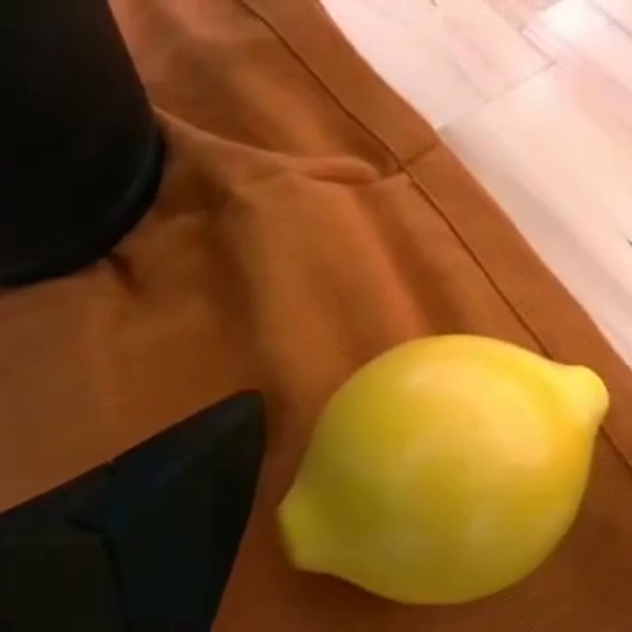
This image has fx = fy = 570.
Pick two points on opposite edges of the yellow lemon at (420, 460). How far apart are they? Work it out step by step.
Real size: about 4.6 cm
Opposite edges: (316, 426), (574, 512)
Size in pixels = sqrt((574 - 316)^2 + (512 - 426)^2) = 272 px
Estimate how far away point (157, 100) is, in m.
0.153
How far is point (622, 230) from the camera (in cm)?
14.6
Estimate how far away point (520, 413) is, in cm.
9.3
